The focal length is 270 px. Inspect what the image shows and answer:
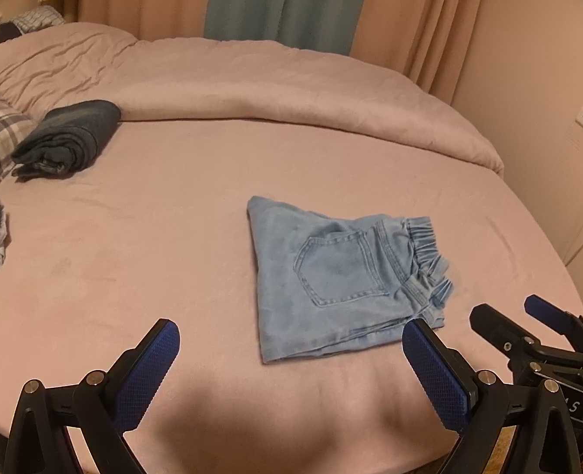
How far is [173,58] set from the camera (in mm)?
765

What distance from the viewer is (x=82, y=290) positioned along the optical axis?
23.6 cm

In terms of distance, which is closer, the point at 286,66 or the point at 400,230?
the point at 400,230

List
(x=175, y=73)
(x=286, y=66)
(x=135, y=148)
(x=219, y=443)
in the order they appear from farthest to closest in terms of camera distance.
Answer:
(x=286, y=66)
(x=175, y=73)
(x=135, y=148)
(x=219, y=443)

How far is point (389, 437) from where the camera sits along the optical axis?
19.3cm

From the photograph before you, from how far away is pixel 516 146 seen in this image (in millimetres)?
882

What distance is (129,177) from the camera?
1.269 feet

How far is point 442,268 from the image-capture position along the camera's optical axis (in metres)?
0.256

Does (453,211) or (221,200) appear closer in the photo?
(221,200)

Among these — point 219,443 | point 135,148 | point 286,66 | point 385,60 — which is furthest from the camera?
point 385,60

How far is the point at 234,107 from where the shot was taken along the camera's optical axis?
561 millimetres

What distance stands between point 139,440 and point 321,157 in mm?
536

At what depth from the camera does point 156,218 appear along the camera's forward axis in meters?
0.334

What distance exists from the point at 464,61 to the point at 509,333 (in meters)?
1.712

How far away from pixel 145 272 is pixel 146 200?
0.435ft

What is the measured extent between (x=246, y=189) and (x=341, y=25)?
1179mm

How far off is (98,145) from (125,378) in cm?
51.9

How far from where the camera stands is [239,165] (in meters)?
0.455

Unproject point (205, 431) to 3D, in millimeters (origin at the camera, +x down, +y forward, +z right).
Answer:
(165, 177, -74)

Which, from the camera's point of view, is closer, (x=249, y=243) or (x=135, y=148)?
(x=249, y=243)

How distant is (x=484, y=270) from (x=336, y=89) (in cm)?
59.1

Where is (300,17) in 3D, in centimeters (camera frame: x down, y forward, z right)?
(-103.1, 95.2, 3.9)

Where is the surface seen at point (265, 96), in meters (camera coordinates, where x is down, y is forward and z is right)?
(-0.328, 0.567, -0.062)
